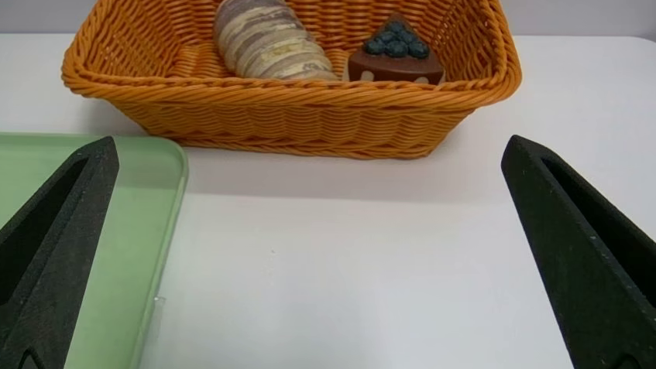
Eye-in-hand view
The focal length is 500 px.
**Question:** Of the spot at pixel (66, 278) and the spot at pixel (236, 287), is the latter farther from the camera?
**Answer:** Yes

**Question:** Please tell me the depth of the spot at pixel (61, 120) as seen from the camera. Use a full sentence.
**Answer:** From the viewpoint of this photo, the spot at pixel (61, 120) is 411 mm away.

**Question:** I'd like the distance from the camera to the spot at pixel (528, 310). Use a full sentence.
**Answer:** The depth of the spot at pixel (528, 310) is 312 mm.

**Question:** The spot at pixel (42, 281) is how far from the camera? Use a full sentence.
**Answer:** The scene depth at the spot at pixel (42, 281) is 73 mm.

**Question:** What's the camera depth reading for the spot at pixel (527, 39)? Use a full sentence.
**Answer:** Seen from the camera, the spot at pixel (527, 39) lies at a depth of 503 mm.

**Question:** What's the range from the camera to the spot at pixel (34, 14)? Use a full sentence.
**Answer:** The range from the camera to the spot at pixel (34, 14) is 483 mm.

